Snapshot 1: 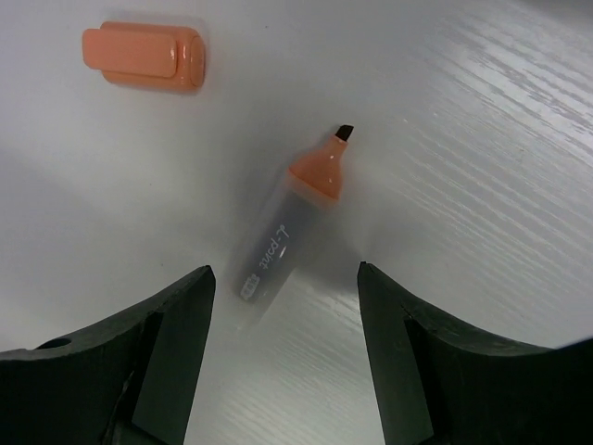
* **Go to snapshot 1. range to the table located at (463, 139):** 13.2cm
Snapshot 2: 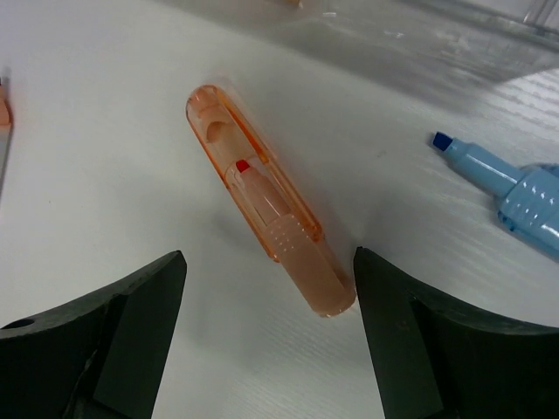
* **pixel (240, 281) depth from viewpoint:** 17.7cm
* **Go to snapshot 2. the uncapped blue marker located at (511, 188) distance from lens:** 11.8cm
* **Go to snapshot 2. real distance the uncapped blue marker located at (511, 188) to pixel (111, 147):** 18.5cm
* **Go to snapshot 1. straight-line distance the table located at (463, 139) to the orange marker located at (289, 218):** 7.1cm
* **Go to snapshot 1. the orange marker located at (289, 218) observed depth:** 14.4cm
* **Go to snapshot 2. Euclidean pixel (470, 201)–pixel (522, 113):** 3.5cm
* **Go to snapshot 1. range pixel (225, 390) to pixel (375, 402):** 7.7cm
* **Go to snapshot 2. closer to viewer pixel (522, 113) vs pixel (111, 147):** pixel (522, 113)
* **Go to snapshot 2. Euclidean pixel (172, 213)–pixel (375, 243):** 10.3cm
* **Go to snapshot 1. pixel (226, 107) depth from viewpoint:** 15.0cm
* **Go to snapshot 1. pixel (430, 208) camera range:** 14.2cm
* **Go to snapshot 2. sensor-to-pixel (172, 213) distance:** 18.1cm
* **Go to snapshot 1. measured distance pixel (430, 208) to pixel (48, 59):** 17.8cm
